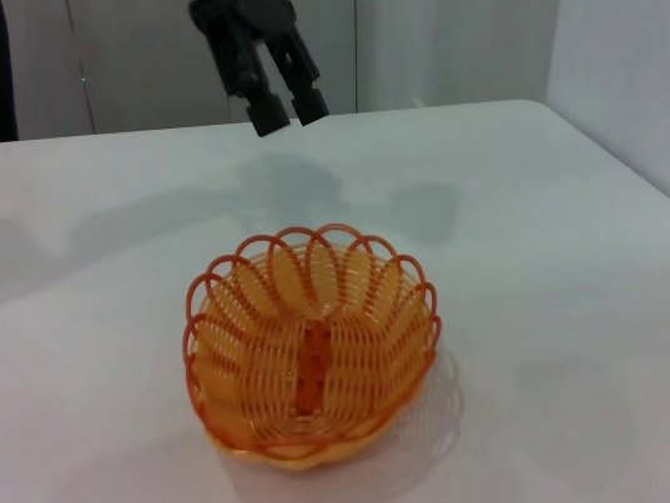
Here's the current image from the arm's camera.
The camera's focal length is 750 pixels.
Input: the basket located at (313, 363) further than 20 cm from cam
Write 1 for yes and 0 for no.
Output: 1
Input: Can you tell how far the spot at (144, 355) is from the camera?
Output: 46.5 cm
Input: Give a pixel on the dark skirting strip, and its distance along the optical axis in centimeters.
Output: I can't spot any dark skirting strip.
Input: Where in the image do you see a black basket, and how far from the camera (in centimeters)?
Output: There isn't a black basket in this view.
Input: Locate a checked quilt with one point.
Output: No checked quilt in view, so I can't say.
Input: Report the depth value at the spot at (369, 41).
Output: 229.4 cm
